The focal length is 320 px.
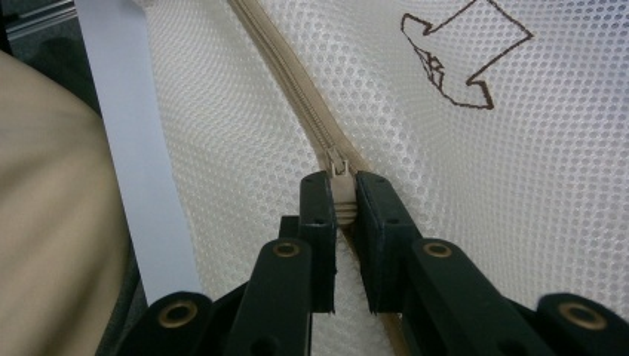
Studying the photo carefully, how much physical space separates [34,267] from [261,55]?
0.583 ft

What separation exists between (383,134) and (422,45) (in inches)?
3.56

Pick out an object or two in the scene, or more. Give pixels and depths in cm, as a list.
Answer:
- sleeve (51,223): 19.1 cm

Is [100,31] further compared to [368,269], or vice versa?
[100,31]

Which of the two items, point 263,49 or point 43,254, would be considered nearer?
point 263,49

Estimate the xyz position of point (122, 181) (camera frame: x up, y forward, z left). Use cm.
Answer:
(-0.2, 15.1, 9.0)

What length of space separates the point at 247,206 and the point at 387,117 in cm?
5.5

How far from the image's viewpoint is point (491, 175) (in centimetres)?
14.3

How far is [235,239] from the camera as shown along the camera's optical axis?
0.364 ft

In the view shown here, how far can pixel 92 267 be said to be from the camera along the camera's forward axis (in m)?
0.194

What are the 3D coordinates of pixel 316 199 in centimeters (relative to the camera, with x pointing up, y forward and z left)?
(-0.6, 8.3, -0.1)

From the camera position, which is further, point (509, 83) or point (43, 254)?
point (43, 254)

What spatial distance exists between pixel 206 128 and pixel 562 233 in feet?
0.508

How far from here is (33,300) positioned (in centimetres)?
17.4

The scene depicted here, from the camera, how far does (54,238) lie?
0.619ft

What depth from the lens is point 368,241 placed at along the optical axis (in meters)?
0.080

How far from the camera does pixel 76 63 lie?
0.918 ft

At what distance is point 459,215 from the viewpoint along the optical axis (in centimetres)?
10.8
